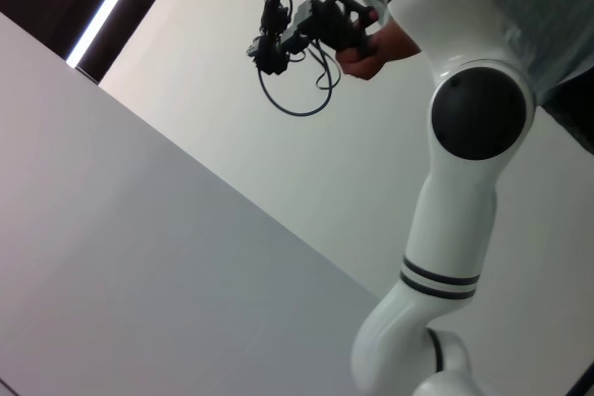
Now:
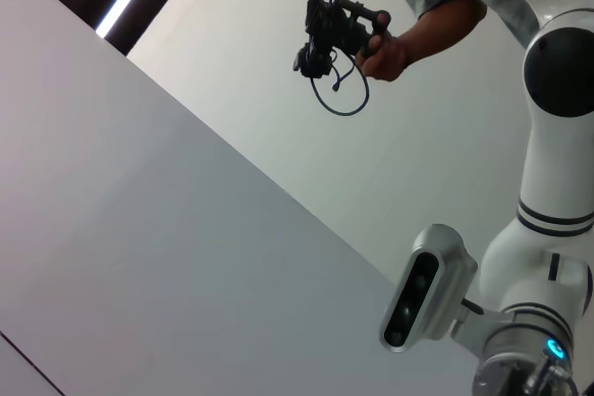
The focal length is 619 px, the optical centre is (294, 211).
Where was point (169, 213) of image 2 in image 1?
[150, 238]
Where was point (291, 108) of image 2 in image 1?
[269, 124]
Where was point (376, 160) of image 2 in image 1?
[355, 172]
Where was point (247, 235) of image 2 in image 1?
[228, 256]
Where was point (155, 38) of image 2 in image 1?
[129, 60]
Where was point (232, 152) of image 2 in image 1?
[210, 174]
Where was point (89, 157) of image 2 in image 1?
[67, 186]
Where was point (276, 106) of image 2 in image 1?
[253, 123]
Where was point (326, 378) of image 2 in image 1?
[312, 394]
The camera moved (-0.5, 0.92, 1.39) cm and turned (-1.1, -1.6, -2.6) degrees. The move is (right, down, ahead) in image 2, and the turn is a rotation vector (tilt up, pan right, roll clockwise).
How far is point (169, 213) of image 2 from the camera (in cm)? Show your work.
Match in image 1: (150, 238)
Lens distortion: small
Without the rotation = (150, 238) rotated by (1.1, 1.6, 2.6) degrees = (167, 220)
Disparity in y = 220 − 213 = 7 px, too small to triangulate
Estimated depth ≈ 86.7 cm
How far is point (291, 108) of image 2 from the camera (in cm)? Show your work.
Match in image 1: (269, 124)
Lens distortion: small
Without the rotation = (269, 124) rotated by (1.1, 1.6, 2.6) degrees = (290, 111)
Disparity in y = 111 − 108 = 3 px, too small to triangulate
Estimated depth ≈ 237.8 cm
